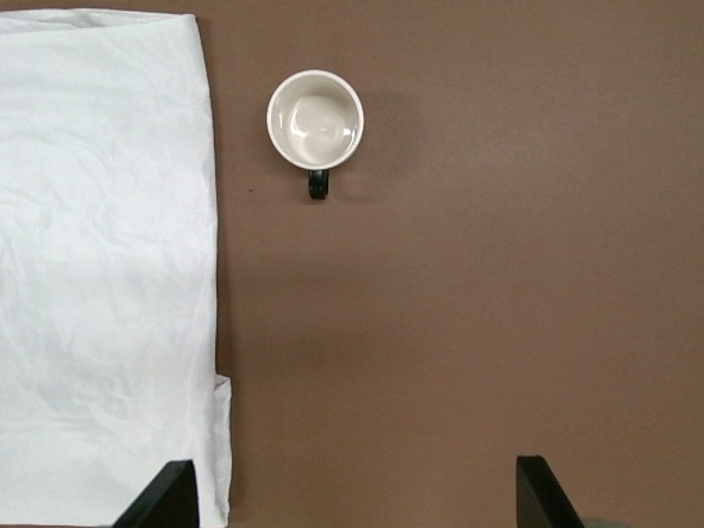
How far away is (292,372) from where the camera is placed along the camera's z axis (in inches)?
25.77

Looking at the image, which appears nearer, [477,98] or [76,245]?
[477,98]

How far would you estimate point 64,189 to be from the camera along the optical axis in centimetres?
64.0

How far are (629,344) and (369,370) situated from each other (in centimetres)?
31.0

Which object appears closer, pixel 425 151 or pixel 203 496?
pixel 425 151

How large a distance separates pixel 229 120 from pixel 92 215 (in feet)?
0.63

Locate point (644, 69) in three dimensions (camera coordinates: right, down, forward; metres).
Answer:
(0.326, -0.217, 0.577)

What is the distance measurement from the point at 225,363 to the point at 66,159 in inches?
11.59

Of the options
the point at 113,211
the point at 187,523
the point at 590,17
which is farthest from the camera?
the point at 113,211

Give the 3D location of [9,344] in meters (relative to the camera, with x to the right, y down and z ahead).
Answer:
(-0.401, 0.095, 0.660)

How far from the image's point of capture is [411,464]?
655 millimetres

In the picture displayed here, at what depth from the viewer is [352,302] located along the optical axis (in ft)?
2.09

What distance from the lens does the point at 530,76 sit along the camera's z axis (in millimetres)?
590

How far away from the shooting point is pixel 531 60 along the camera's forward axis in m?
0.59

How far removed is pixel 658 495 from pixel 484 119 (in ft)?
1.66

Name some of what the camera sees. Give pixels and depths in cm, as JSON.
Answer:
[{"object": "mug", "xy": [316, 122], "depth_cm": 61.3}]

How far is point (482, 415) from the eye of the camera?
2.099ft

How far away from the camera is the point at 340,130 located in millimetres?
612
